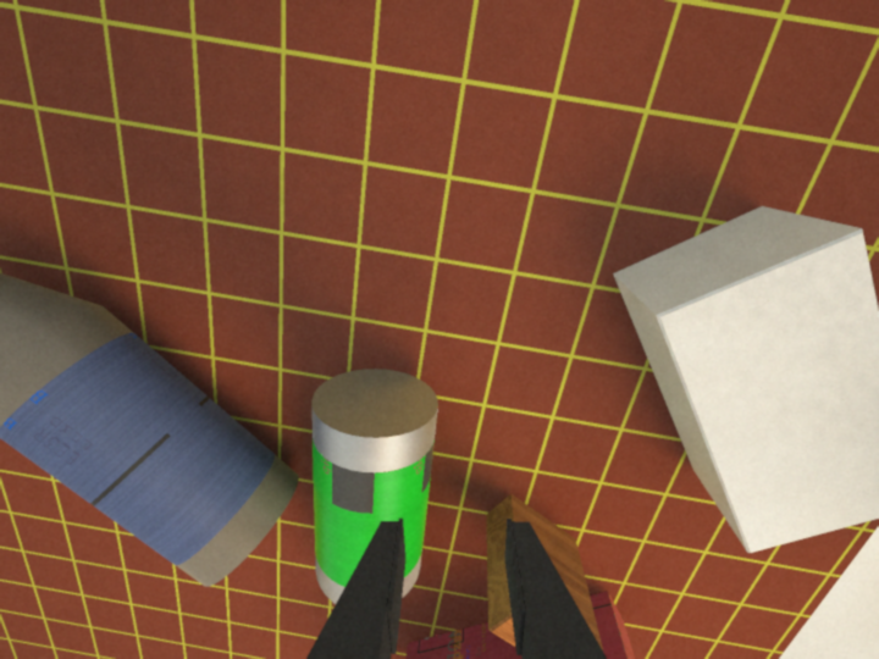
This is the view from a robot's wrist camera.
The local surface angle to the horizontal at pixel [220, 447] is 82°.
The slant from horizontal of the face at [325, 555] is 39°.
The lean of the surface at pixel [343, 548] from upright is 76°.
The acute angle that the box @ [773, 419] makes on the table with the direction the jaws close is 63°.
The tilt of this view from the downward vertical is 23°.
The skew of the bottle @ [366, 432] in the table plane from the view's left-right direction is 85°.
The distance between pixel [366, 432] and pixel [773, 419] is 0.13 metres.
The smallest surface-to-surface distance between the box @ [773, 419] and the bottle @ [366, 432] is 0.08 metres.
